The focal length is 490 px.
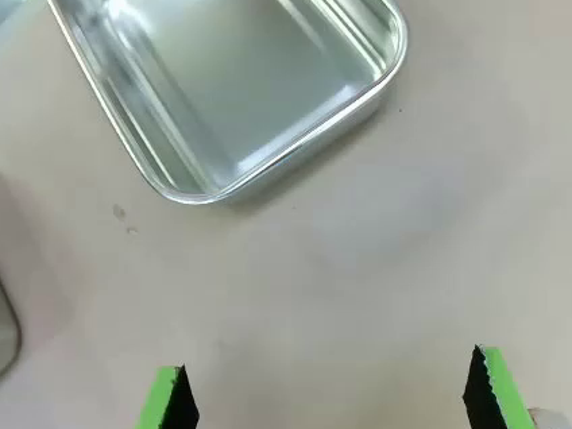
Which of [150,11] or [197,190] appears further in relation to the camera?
[150,11]

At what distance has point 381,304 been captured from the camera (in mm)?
230

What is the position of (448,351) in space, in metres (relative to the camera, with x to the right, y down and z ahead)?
(0.078, 0.065, 0.221)

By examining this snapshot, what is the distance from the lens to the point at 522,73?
0.757ft

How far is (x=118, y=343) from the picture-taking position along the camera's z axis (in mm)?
253

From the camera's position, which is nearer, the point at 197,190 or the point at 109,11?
the point at 197,190

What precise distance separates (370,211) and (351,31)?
9.7 cm

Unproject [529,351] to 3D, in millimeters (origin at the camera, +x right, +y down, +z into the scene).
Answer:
(119, 66, 213)

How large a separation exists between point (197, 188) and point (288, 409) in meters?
0.120

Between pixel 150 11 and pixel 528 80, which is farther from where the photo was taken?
pixel 150 11

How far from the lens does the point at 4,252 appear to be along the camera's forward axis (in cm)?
27.3

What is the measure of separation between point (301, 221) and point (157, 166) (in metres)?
0.076

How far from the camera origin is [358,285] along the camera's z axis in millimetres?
233

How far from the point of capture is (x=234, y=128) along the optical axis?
0.254 meters

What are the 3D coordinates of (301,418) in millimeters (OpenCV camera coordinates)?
(8, 102, 229)

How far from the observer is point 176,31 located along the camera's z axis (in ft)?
0.880

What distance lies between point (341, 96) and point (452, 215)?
0.082m

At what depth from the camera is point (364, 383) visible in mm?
226

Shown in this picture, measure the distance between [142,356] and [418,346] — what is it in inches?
5.69

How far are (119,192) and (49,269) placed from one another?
0.065m

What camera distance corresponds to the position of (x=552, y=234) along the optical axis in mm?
218
